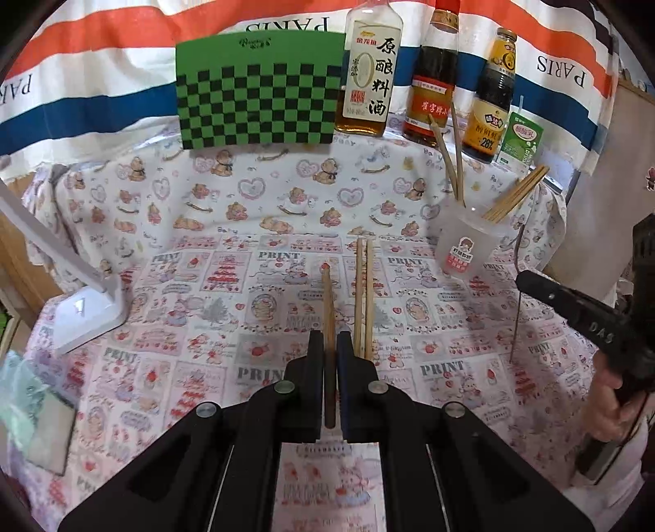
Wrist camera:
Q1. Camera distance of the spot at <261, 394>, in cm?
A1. 6.8 centimetres

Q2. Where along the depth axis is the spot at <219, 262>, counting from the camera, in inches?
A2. 12.1 inches

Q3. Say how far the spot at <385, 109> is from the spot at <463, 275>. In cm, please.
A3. 25.3 centimetres

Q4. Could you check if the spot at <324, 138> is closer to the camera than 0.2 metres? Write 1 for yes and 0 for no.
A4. 0

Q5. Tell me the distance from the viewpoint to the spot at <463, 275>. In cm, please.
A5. 32.4 centimetres

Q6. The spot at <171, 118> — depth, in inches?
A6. 10.2 inches

